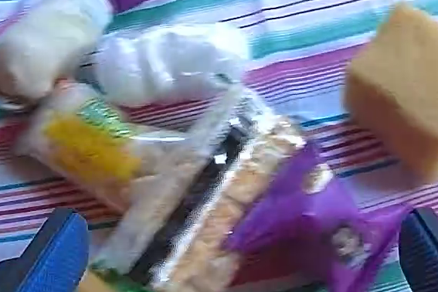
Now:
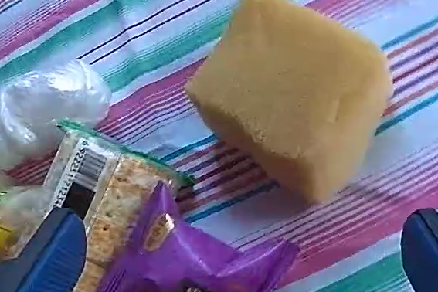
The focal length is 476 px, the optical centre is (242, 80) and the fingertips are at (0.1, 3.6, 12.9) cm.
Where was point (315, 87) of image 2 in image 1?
out of view
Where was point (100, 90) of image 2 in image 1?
[247, 56]
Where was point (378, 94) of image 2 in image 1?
out of view
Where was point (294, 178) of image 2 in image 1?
[420, 159]
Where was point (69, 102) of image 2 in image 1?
[219, 59]
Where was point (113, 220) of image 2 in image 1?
[259, 166]
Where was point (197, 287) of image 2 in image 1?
[350, 228]
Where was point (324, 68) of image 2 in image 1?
out of view
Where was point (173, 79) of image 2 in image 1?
[309, 61]
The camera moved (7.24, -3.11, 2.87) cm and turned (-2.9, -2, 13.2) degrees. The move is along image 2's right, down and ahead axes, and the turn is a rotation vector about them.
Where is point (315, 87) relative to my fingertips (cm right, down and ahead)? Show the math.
Match in image 1: out of view, so can't triangulate
Depth ~ 16.2 cm
Right of the camera = (x - centre x) * depth / focal length = (315 - 242) * 16.2 / 476 = 2.5 cm
Down from the camera = (y - centre y) * depth / focal length = (87 - 80) * 16.2 / 476 = 0.2 cm
Offset = (right, down, depth) - fingertips = (2.5, 0.2, 16.2) - (0.1, 3.6, 12.9) = (2.4, -3.4, 3.3) cm
Would the fingertips close on that exact spot? no
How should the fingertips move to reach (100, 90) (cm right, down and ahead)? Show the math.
Match in image 1: (247, 56)
Lens distortion: small
With the camera's turn undone = (247, 56) rotated by (2.9, 2, -13.2) degrees = (255, 30)
Shift in x = 255 - 100 = 155 px
Pixels from centre = 255 - 242 = 13 px
Depth = (focal length * move right - pixels from centre * move ahead) / shift = (476 * 7.24 - 13 * 2.87) / 155 = (3446.24 - 37.31) / 155 = 3408.93 / 155 = 22.0 cm
Right of the camera ~ -6.8 cm
Down from the camera ~ 0.5 cm
Offset = (right, down, depth) - fingertips = (-6.8, 0.5, 22.0) - (0.1, 3.6, 12.9) = (-6.9, -3.1, 9.1) cm
Would the fingertips close on that exact spot? no
